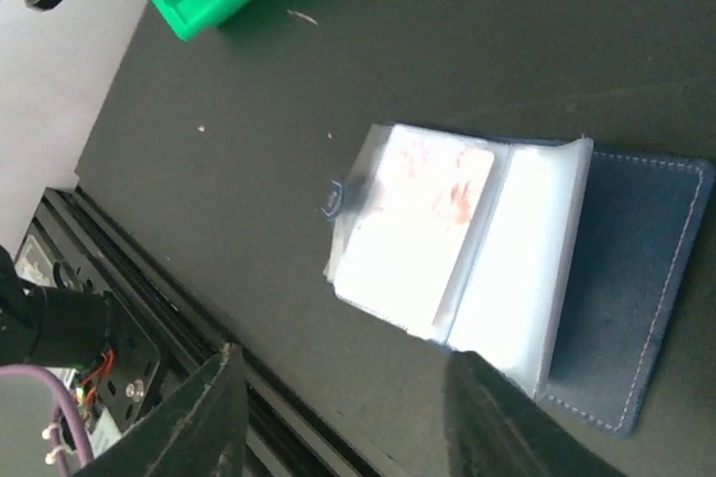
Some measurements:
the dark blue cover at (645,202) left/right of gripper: right
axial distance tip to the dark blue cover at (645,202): 10.3 centimeters
